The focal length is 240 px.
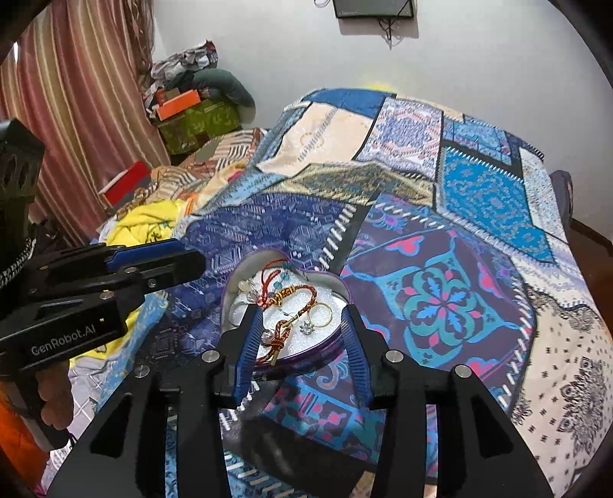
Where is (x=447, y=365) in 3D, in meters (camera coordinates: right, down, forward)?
(0.112, 0.084, 0.138)

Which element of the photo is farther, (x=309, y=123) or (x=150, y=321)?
(x=309, y=123)

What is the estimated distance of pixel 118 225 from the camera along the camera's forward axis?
1.344 ft

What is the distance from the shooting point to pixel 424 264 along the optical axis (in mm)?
185

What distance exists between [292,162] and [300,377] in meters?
0.394

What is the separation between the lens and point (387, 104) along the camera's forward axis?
1.699 ft

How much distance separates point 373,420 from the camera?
0.438 ft

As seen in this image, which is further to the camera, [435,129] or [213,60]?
[213,60]

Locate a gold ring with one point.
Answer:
(321,314)

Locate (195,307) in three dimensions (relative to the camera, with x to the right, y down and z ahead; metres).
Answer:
(-0.098, 0.051, 0.206)

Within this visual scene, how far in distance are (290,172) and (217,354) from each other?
0.387m

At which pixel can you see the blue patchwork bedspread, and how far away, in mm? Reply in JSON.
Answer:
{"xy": [479, 230], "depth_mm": 253}

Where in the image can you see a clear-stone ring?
[307,328]

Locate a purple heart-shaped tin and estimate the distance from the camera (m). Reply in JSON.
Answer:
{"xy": [330, 347], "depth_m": 0.149}

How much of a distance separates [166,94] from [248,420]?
1677 mm

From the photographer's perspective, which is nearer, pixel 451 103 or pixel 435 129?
pixel 435 129

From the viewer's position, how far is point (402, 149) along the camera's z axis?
43.4 cm

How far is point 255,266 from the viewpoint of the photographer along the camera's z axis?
0.200 m

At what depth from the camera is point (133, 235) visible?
1.340 ft

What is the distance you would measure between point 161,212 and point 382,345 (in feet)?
1.649

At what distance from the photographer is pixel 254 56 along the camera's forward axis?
112.1 centimetres

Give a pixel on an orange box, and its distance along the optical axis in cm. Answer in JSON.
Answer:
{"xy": [180, 104], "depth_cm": 110.0}
